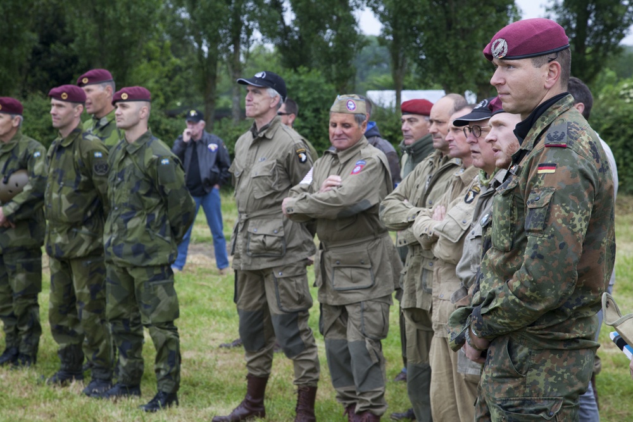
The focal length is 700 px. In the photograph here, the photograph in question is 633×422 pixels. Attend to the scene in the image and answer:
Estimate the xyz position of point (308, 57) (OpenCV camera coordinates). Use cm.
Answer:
(-28, -541, 2477)

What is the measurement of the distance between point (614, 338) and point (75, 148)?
442 centimetres

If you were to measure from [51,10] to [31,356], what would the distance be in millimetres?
20528

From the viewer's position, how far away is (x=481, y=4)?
751 inches

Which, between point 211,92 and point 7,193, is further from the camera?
point 211,92

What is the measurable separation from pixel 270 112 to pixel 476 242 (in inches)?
94.2

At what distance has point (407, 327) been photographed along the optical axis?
176 inches

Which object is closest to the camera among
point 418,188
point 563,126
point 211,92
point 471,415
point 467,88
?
point 563,126

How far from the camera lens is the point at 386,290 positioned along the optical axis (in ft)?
15.3

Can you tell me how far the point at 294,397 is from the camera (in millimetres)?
5535

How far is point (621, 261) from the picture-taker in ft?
33.3

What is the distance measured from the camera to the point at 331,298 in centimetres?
468

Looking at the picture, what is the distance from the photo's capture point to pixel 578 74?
20.7 metres

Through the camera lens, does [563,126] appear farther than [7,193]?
No

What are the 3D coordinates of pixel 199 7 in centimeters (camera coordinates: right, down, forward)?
(-374, -647, 2233)

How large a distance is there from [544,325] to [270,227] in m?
2.72

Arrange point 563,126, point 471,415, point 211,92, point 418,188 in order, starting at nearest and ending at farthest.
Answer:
point 563,126, point 471,415, point 418,188, point 211,92

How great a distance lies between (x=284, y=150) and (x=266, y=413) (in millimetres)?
1935

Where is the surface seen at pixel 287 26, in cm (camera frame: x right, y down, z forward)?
(-104, -654, 2489)

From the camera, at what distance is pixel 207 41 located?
75.7ft

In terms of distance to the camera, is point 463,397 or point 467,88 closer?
point 463,397

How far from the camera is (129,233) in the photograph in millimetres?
5086

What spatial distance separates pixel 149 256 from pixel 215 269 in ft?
16.1
